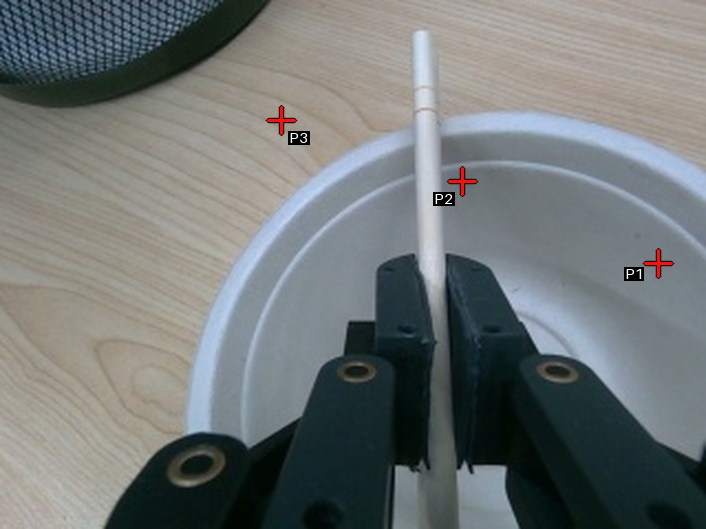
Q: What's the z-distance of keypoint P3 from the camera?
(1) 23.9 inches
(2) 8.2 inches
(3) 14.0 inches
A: 2
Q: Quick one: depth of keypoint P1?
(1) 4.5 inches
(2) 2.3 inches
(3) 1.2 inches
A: 1
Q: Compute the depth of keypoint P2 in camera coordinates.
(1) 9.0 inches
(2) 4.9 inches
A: 2
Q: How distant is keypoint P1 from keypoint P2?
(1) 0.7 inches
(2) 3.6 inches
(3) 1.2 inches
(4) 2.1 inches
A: 4
